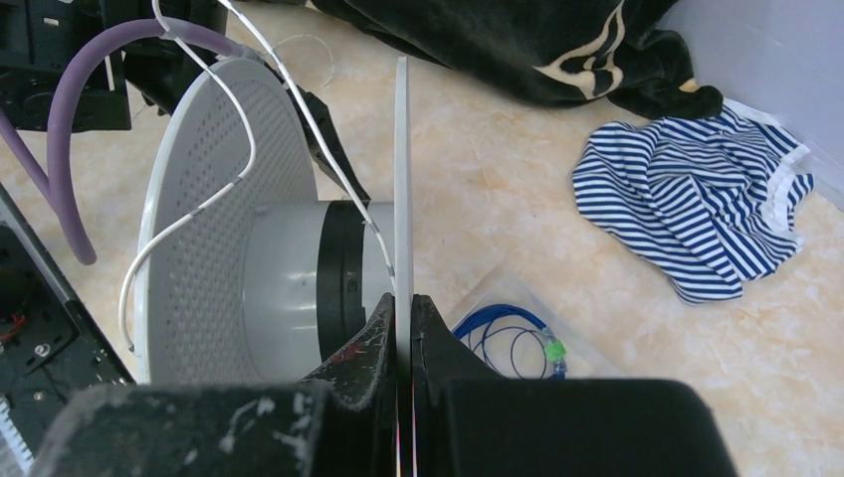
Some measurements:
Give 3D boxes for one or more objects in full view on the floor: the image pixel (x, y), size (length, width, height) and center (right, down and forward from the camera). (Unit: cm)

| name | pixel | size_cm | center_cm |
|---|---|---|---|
| striped shirt | [711, 203] | [24.8, 22.9, 5.3] | [31.1, -7.1, 47.6] |

